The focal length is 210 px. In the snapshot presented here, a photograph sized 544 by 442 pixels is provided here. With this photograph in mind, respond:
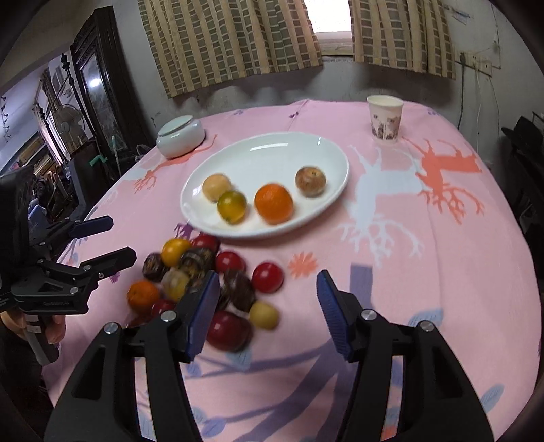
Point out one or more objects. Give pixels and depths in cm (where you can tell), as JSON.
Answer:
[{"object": "dark cabinet", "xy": [95, 85]}, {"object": "red tomato", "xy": [268, 276], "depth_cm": 19.3}]

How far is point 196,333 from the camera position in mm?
75

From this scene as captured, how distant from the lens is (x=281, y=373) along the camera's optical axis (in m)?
0.14

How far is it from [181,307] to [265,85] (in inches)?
44.58

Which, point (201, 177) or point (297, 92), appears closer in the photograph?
point (201, 177)

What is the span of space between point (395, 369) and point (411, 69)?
0.92m

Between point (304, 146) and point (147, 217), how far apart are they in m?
0.32

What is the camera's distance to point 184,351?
61 millimetres

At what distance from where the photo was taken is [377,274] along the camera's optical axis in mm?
186

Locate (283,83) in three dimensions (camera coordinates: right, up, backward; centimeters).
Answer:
(7.4, 70.7, -89.2)

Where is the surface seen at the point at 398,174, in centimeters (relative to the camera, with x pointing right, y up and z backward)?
(19.5, 7.3, -26.7)

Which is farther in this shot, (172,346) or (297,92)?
(297,92)

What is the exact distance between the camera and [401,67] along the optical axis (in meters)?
0.52

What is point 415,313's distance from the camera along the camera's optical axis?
146 millimetres

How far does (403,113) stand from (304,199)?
415mm

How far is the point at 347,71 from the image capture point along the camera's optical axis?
0.74 m

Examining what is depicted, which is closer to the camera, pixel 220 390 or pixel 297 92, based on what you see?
pixel 220 390

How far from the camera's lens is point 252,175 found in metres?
0.34
